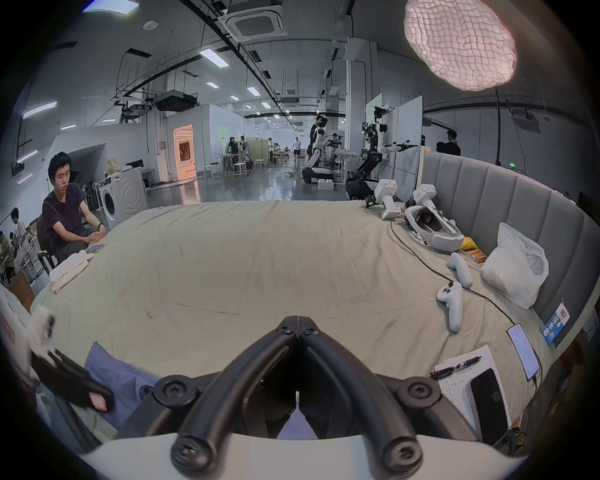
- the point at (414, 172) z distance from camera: 217.0 centimetres
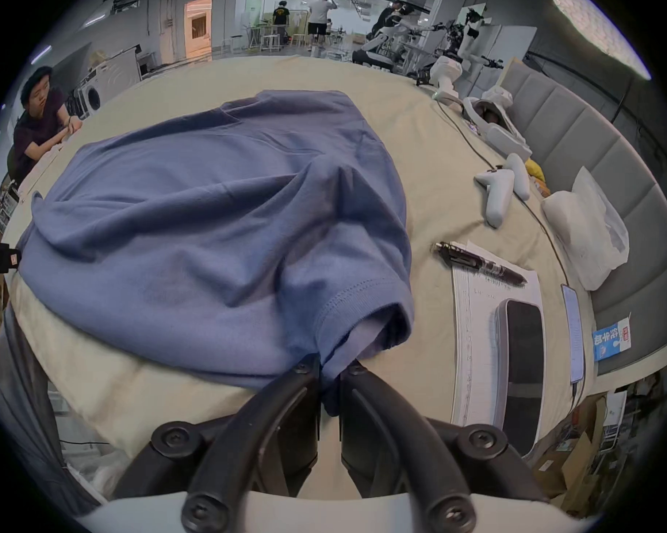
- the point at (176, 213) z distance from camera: 13.0 centimetres
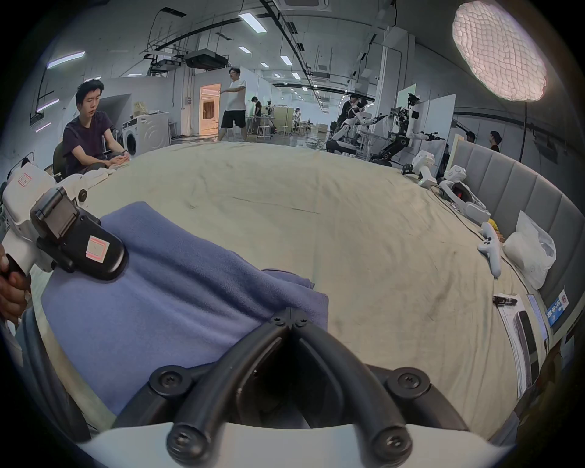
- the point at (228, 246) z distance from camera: 19.2 centimetres
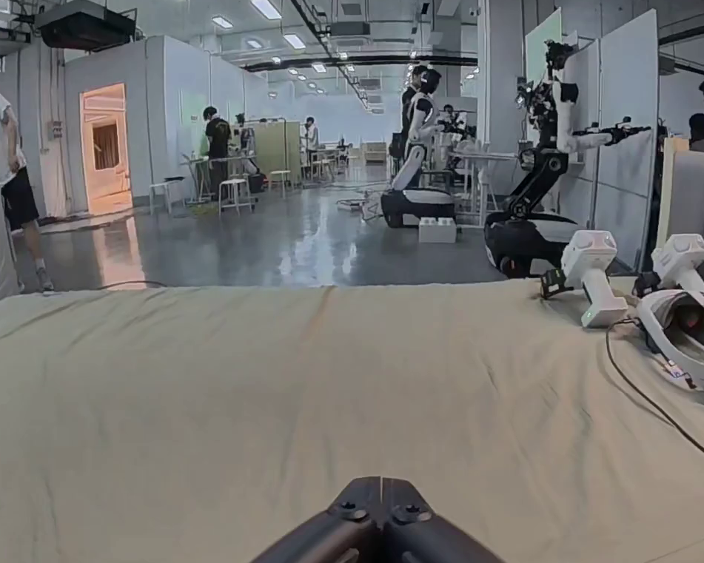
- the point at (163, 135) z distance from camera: 616.3 centimetres
